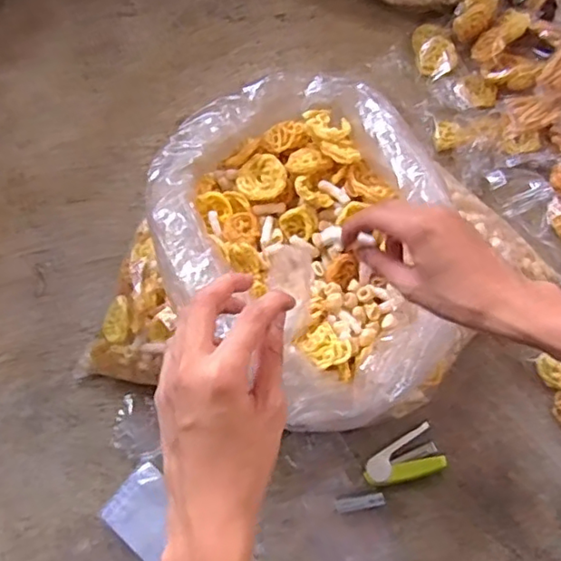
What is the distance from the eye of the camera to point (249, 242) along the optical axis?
2.049 feet

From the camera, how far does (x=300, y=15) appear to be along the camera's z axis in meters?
0.804

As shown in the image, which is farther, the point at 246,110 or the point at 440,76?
the point at 440,76

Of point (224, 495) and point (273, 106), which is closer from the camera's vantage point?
point (224, 495)

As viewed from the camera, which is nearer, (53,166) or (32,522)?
(32,522)

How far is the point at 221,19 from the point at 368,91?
0.317m

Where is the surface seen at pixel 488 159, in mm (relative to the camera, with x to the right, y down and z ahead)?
(263, -153, 721)

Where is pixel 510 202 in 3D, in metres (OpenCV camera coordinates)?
(0.283, -0.097, 0.705)

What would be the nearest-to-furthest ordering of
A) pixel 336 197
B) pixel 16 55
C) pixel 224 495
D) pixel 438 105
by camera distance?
pixel 224 495, pixel 336 197, pixel 438 105, pixel 16 55

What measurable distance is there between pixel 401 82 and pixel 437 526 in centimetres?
53.4

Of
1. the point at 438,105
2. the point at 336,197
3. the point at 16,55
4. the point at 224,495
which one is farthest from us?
the point at 16,55

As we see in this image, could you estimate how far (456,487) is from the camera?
2.128 ft

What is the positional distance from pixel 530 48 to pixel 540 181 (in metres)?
0.192

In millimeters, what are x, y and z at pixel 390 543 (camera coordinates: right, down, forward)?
(116, 274, 641)

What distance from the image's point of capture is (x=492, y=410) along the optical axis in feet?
2.170

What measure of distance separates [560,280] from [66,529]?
0.619 meters

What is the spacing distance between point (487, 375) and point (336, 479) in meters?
0.204

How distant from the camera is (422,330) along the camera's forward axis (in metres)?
0.548

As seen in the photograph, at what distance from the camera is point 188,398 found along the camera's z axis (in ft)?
1.108

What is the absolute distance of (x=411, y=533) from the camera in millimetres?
641

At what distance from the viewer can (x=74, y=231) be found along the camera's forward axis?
0.751 m

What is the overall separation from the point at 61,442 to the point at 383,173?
0.468 meters

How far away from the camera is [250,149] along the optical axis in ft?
2.147
